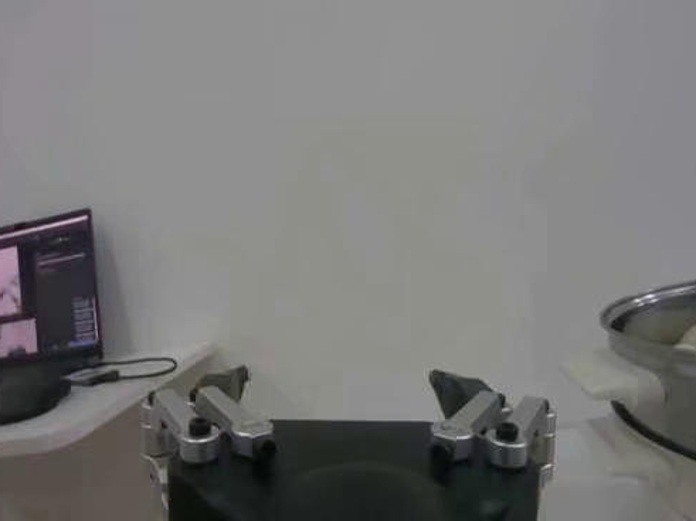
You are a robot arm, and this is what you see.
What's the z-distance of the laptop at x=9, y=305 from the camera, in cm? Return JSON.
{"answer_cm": 77.8}

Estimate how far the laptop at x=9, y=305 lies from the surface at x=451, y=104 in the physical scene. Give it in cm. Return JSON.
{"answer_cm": 80.9}

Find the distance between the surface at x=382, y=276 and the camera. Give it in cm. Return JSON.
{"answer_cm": 71.4}

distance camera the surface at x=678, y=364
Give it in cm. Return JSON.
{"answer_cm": 31.2}

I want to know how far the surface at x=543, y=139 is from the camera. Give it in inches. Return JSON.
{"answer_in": 26.4}

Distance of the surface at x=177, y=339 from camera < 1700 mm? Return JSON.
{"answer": true}

